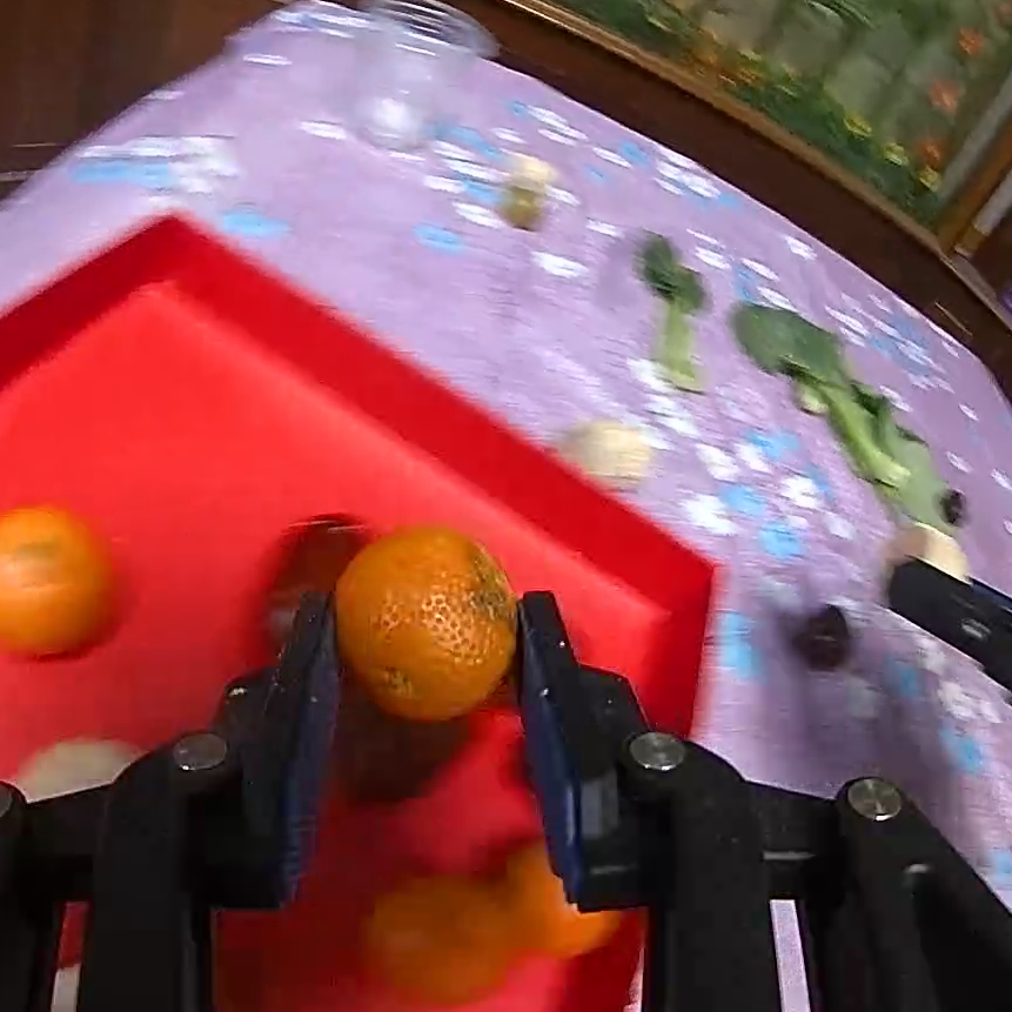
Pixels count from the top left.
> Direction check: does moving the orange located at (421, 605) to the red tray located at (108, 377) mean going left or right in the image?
left
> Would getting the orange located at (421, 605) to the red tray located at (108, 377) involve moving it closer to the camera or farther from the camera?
farther
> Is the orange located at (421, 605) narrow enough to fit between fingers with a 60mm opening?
yes
